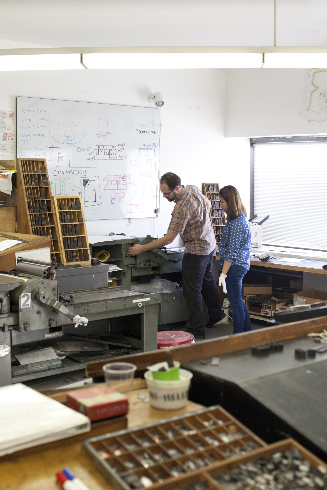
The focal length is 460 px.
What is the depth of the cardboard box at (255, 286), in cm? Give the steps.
Endpoints: (241, 285), (271, 284)
True size ~ 33.2 cm
Size in pixels = sqrt((271 - 241)**2 + (285 - 284)**2) = 30 px
Depth = focal length * true size / size in pixels = 460 * 33.2 / 30 = 509.1 cm
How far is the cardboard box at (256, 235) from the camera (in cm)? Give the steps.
Endpoints: (256, 224), (257, 247)
True size ~ 27.9 cm
Size in pixels = sqrt((257 - 256)**2 + (247 - 224)**2) = 23 px
Depth = focal length * true size / size in pixels = 460 * 27.9 / 23 = 558.0 cm
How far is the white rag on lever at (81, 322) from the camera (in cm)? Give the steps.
Endpoints: (72, 320), (88, 320)
True size ~ 8.1 cm
Size in pixels = 88 - 72 = 16 px
Depth = focal length * true size / size in pixels = 460 * 8.1 / 16 = 232.9 cm
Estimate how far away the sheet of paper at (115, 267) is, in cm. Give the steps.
Endpoints: (109, 268), (122, 268)
True size ~ 11.5 cm
Size in pixels = 122 - 109 = 13 px
Depth = focal length * true size / size in pixels = 460 * 11.5 / 13 = 406.9 cm
